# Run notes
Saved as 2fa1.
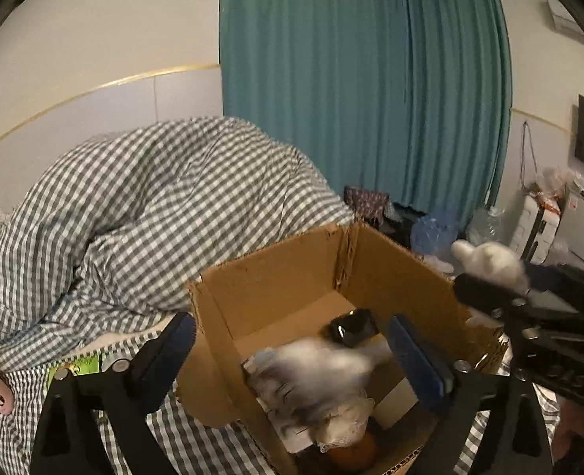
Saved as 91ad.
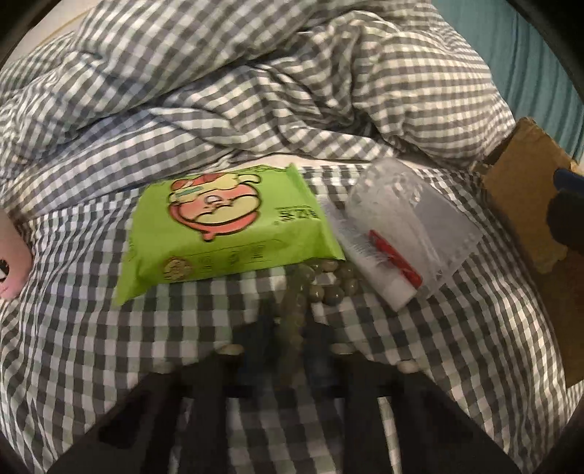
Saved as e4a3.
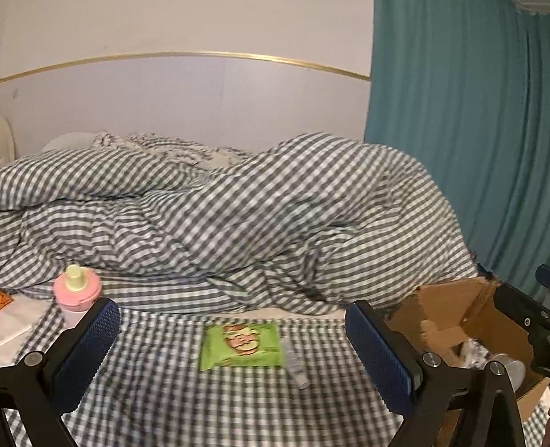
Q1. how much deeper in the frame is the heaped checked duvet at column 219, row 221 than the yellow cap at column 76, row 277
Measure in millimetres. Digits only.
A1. 113

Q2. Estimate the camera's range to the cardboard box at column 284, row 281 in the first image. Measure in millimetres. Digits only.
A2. 355

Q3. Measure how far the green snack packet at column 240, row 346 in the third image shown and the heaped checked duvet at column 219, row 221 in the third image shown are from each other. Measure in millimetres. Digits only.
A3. 213

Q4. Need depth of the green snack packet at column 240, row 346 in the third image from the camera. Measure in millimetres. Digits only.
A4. 423

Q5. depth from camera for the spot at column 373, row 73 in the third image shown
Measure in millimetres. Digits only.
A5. 1230

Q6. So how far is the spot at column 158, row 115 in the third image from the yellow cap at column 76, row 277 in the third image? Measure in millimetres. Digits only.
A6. 1032

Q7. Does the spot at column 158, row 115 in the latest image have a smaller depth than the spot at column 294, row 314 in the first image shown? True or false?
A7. false

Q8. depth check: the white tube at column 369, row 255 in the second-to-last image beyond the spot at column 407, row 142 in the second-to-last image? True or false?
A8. false

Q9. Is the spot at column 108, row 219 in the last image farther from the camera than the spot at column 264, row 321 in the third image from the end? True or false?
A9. true

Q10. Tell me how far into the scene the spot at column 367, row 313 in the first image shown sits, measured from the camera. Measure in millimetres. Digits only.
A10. 338

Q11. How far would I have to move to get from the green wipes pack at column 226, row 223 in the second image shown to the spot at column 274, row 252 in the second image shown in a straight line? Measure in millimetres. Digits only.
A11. 32

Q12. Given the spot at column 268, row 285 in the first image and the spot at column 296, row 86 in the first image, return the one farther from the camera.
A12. spot at column 296, row 86 in the first image

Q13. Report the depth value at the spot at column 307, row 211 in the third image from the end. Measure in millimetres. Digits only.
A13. 467

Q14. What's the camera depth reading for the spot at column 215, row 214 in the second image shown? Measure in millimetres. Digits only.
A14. 122

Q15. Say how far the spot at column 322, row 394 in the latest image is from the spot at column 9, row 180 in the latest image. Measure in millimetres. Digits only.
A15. 694

